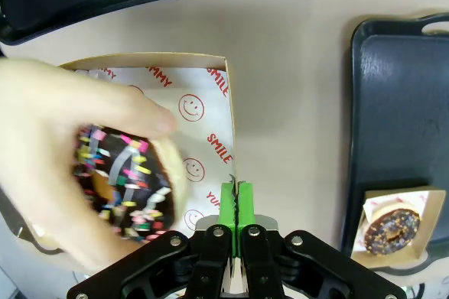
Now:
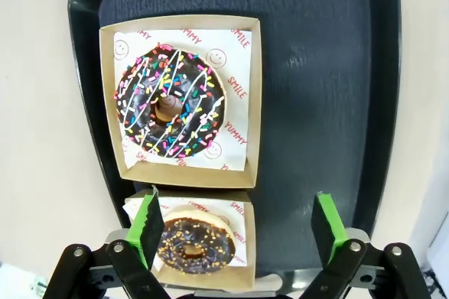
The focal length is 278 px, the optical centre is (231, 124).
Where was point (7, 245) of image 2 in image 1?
hidden
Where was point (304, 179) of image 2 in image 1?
out of view
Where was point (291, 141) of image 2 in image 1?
out of view
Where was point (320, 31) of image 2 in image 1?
out of view
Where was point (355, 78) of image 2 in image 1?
out of view
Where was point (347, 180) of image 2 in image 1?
out of view
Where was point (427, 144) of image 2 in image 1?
out of view
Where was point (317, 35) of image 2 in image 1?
out of view
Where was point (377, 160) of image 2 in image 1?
out of view
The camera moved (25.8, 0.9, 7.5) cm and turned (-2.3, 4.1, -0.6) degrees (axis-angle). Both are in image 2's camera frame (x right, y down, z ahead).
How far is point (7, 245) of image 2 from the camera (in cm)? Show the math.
In image 1: hidden, so can't triangulate
Depth ~ 41.3 cm
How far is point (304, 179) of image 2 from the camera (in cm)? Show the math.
In image 1: out of view, so can't triangulate
Depth ~ 27.4 cm
